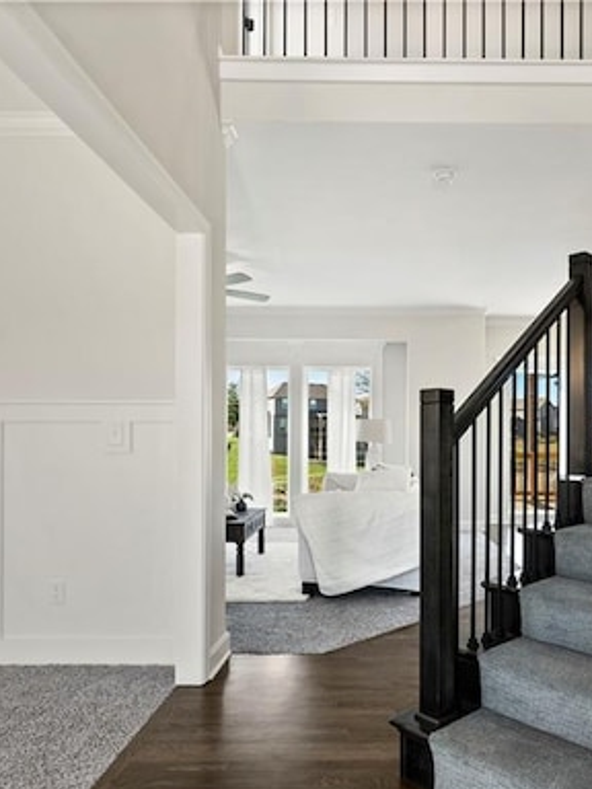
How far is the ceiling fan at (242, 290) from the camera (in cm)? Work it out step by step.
Edge pixels: (224, 289), (270, 296)
Physical size ≈ 39.4 cm
Size in pixels = √((270 − 224)² + (296 − 289)²) = 47 px
Focal length ≈ 630 px
Distance from the camera = focal length × physical size ÷ size in pixels = 630 × 39.4 ÷ 47 = 528.1 cm
